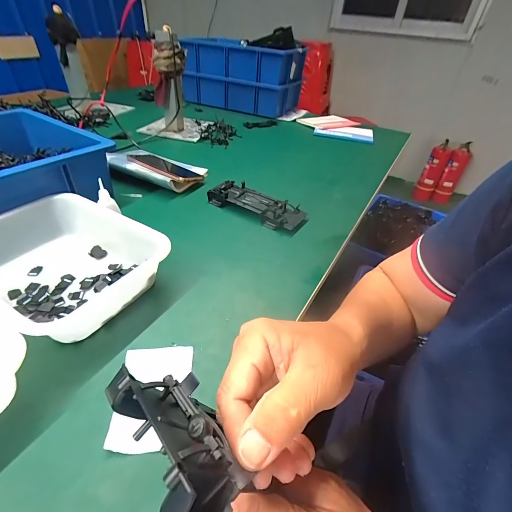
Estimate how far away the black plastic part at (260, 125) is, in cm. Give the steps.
Opposite edges: (243, 125), (277, 123)
Actual size ≈ 12.0 cm
Apparent size = sqrt((277 - 243)^2 + (125 - 123)^2) = 34 px
Focal length ≈ 290 px
Depth = focal length * actual size / apparent size = 290 * 12.0 / 34 = 102.4 cm
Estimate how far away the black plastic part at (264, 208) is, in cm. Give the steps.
Opposite edges: (212, 187), (303, 225)
Actual size ≈ 19.1 cm
Apparent size = sqrt((303 - 212)^2 + (225 - 187)^2) = 99 px
Depth = focal length * actual size / apparent size = 290 * 19.1 / 99 = 55.9 cm
